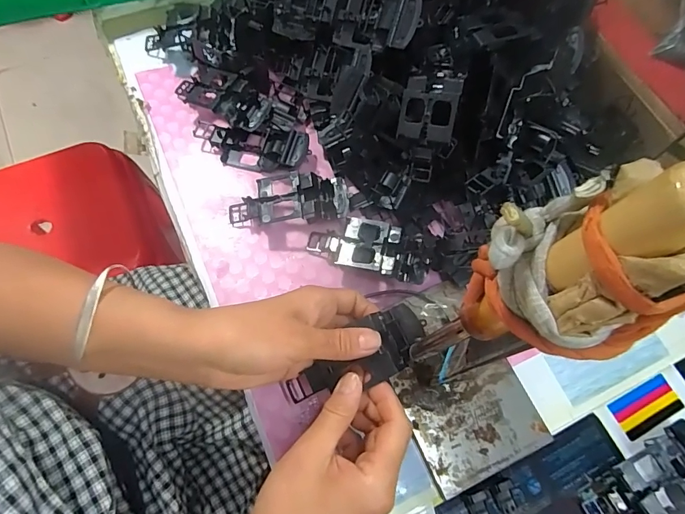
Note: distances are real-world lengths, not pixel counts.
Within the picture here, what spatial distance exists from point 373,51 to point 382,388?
0.908ft

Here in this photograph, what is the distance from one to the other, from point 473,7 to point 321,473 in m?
0.374

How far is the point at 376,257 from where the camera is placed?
0.354 m

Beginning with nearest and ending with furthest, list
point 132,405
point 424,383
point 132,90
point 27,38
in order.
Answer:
point 424,383 < point 132,405 < point 132,90 < point 27,38

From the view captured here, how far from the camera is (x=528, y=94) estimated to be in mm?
322

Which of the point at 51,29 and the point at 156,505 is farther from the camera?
the point at 51,29

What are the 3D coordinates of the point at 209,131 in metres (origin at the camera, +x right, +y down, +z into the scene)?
(-0.133, -0.126, 0.418)

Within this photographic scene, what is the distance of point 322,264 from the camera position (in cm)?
38.3

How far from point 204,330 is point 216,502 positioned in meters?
0.239

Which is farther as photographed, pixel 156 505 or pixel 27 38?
pixel 27 38

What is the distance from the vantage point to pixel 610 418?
0.345 m

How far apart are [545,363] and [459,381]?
84mm

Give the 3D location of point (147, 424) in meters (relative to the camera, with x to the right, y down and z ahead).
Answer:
(-0.177, 0.152, 0.379)

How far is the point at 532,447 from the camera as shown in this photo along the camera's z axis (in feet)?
1.069

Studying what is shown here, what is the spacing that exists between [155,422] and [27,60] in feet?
5.227

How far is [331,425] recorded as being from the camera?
0.270 meters

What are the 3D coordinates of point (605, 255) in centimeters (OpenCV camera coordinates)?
(7.4, 0.0, 11.8)

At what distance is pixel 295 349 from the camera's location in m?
0.264

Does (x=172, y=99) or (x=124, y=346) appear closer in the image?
(x=124, y=346)

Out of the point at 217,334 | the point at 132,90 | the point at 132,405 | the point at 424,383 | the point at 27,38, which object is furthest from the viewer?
the point at 27,38

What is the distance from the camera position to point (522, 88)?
0.320 meters

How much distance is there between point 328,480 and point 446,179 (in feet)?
0.865

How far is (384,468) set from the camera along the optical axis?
9.87 inches
